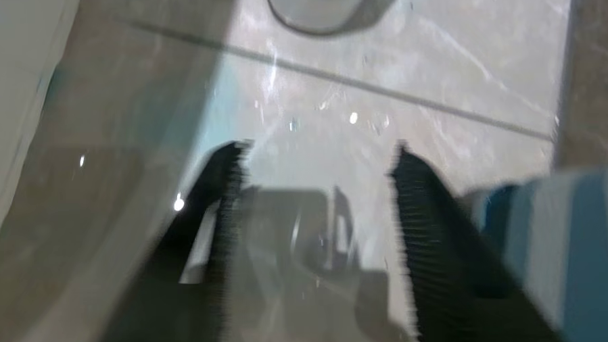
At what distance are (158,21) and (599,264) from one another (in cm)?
22.7

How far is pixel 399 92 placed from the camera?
265mm

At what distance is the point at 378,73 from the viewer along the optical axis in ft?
0.865

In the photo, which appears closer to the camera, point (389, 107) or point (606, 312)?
point (606, 312)

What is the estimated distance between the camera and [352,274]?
24.3 centimetres

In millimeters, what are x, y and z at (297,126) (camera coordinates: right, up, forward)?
(-4, 25, 244)

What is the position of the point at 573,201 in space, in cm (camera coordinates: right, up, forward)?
(11.0, -1.3, 18.5)

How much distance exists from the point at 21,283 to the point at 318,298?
0.149 meters

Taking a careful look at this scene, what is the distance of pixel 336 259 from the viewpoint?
0.242m

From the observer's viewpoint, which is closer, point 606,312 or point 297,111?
point 606,312

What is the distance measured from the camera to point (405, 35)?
0.273 m

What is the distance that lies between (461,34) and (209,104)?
0.168 metres

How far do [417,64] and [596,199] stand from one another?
13.2 cm

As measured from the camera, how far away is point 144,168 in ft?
0.713

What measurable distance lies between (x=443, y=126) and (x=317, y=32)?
0.310ft

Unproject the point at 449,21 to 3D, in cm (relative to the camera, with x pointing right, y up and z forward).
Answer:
(9.1, 9.5, 28.4)

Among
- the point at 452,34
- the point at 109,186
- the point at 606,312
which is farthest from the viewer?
the point at 452,34

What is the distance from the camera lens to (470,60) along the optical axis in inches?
11.15

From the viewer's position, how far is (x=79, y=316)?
202mm

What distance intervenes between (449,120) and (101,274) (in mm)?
215

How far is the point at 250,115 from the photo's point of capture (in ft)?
0.779

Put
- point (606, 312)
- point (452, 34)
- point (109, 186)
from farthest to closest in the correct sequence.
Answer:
point (452, 34), point (109, 186), point (606, 312)

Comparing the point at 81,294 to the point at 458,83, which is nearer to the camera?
the point at 81,294
